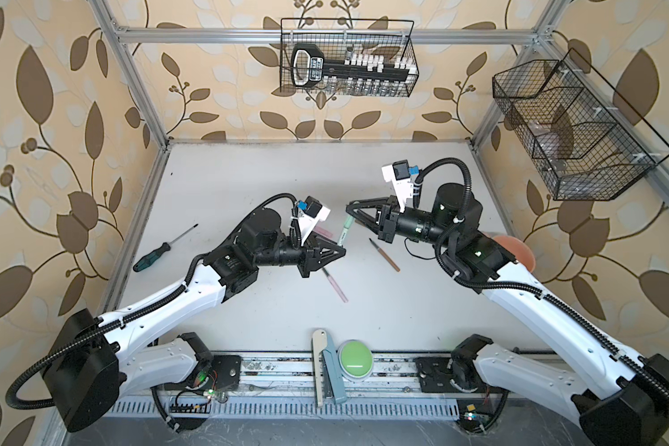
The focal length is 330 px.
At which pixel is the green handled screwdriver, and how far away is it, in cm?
(155, 255), 92.0 cm
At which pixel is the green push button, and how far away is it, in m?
(355, 358), 0.750 m
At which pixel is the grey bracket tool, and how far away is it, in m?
(324, 352), 0.750 m
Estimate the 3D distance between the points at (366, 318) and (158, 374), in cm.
49.9
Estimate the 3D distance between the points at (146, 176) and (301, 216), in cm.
77.5
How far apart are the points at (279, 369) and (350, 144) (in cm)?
76.5
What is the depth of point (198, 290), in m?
0.521
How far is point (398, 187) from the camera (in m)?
0.607
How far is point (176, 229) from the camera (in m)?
0.997
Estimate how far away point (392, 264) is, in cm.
91.9
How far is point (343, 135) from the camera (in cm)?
124.4
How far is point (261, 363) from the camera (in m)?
0.771
